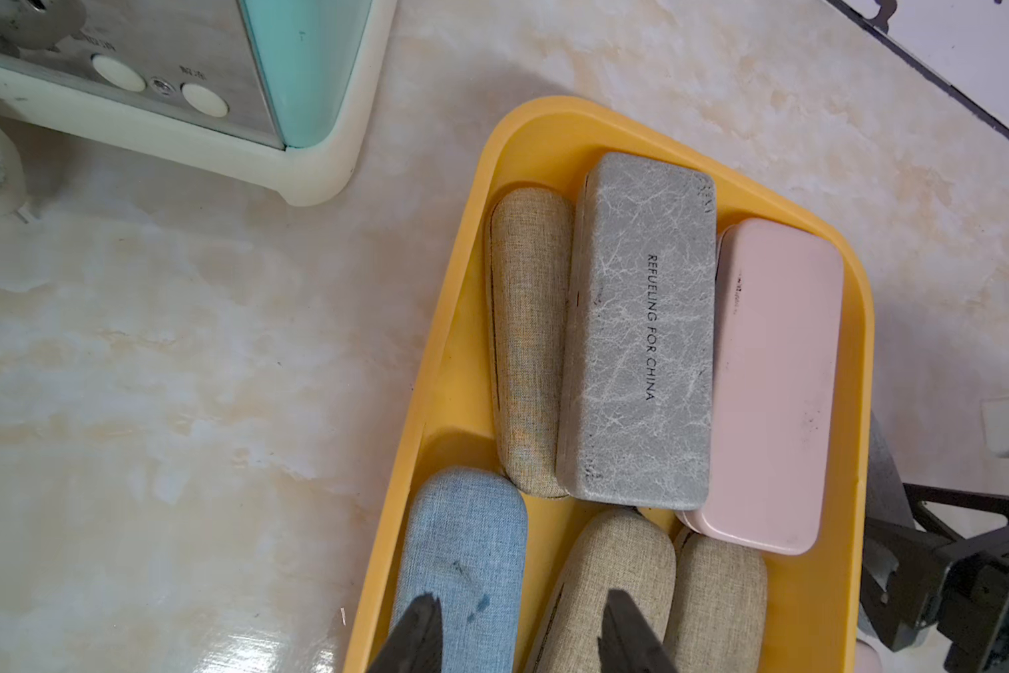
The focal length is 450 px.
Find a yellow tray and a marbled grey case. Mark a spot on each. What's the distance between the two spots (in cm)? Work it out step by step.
Yellow tray: at (547, 142), depth ≈ 22.2 cm
Marbled grey case: at (641, 283), depth ≈ 21.2 cm
Gap across the image ≈ 8.0 cm
Depth gap = 22.2 − 21.2 = 1.0 cm
Straight-line distance = √(gap across the image² + depth gap²) = √(8.0² + 1.0²) = 8.1 cm
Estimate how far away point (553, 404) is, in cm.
22.9
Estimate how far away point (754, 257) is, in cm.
23.7
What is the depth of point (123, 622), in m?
0.195
